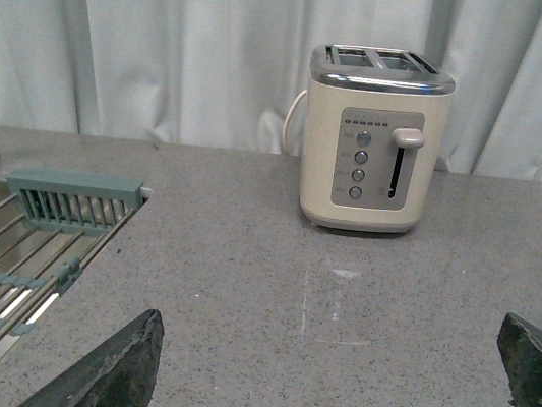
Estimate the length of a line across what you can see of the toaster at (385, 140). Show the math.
Real size ≈ 14.6 cm
Endpoints: (304, 133), (439, 145)
Size in pixels = sqrt((439 - 304)^2 + (145 - 133)^2) = 136 px
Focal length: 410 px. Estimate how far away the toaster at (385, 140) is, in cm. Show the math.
Depth = focal length * real size / size in pixels = 410 * 14.6 / 136 = 44.0 cm
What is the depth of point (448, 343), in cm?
35.9
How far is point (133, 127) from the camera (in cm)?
74.0
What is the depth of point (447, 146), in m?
0.67
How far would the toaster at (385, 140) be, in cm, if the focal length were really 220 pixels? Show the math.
Depth = focal length * real size / size in pixels = 220 * 14.6 / 136 = 23.6 cm
